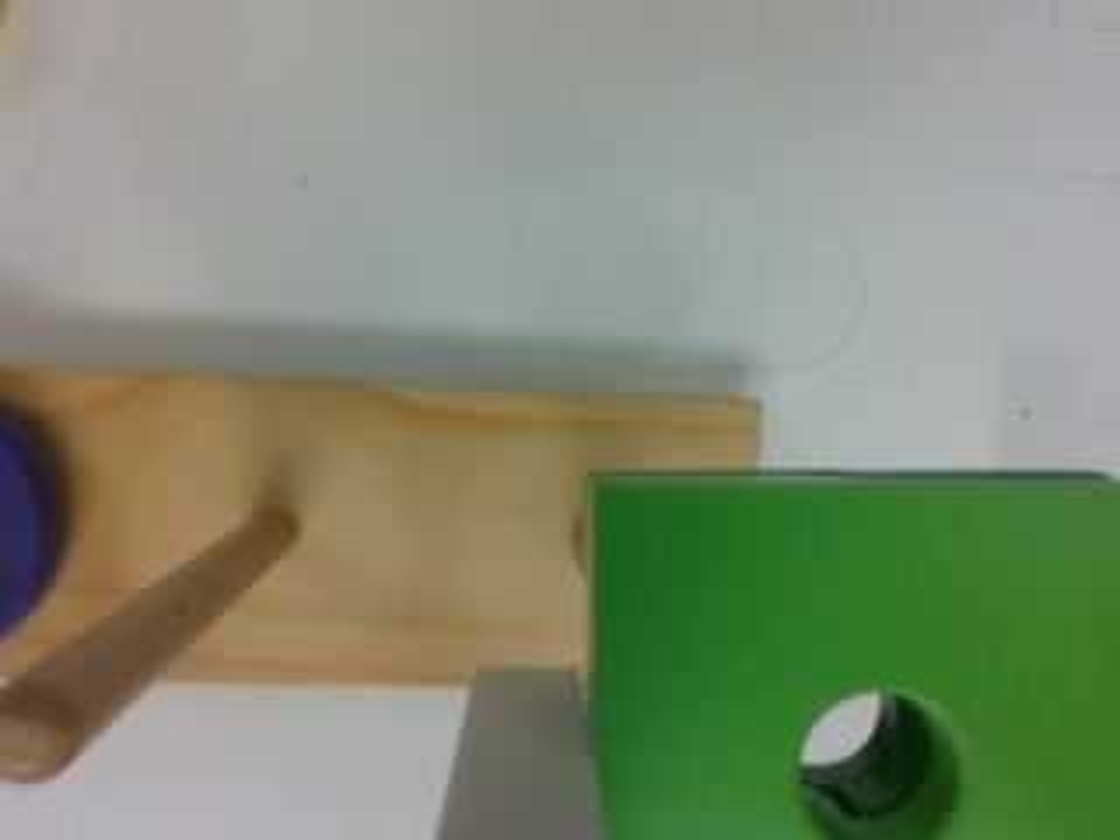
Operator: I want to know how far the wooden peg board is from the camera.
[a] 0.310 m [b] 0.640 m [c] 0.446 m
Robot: [a]
